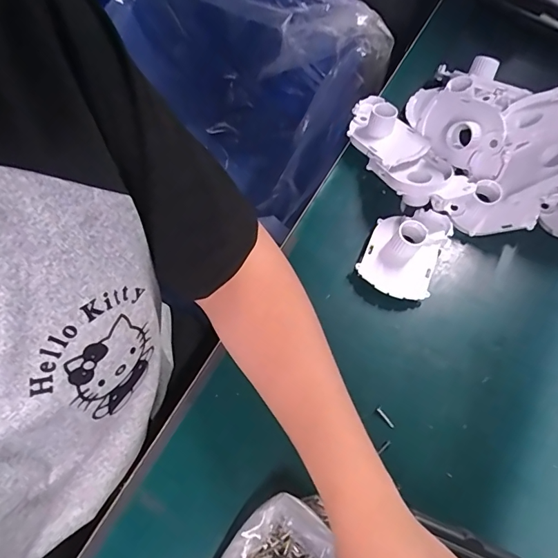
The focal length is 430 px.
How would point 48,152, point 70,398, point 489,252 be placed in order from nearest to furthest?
point 48,152 → point 70,398 → point 489,252

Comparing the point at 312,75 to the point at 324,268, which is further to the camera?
the point at 312,75

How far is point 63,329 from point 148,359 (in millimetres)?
77

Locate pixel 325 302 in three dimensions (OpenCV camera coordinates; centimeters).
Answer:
(4.3, 2.1, 39.8)

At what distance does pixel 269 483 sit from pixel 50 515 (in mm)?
163

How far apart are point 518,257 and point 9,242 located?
0.441 meters

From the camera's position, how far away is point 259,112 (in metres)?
0.937

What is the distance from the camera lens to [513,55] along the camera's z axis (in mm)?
584

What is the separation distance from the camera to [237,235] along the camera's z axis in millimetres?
312

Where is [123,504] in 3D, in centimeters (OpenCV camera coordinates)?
(-11.6, 16.8, 32.2)

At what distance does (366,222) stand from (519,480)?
0.261m

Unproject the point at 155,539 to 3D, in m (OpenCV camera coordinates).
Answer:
(-0.090, 0.191, 0.317)

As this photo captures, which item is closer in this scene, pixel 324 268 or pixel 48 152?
pixel 48 152

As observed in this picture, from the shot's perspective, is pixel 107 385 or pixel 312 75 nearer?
pixel 107 385

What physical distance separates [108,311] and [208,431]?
146 millimetres

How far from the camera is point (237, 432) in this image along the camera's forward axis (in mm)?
351

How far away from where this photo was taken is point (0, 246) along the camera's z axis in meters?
0.211

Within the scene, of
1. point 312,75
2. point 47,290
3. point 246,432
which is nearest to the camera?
point 47,290

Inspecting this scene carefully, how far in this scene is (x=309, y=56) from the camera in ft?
2.554

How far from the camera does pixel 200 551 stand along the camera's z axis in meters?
0.315

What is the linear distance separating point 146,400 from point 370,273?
0.734 ft

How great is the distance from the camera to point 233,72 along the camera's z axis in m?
0.888

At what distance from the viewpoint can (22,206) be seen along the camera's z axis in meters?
0.210
